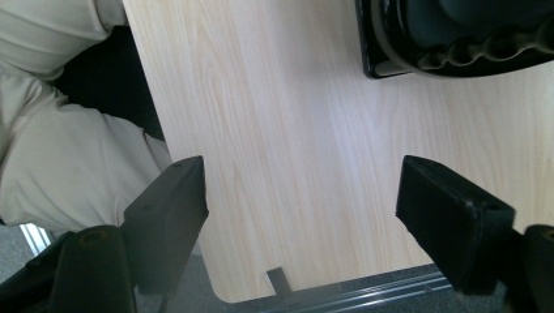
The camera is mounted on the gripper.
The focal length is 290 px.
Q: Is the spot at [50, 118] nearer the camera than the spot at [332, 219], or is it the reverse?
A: spot at [332, 219]
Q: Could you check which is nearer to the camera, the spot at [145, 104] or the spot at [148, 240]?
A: spot at [148, 240]
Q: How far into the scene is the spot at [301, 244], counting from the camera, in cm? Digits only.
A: 35.5
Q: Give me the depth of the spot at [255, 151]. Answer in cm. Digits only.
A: 32.8
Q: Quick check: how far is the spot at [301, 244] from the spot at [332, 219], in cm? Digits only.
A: 5.1
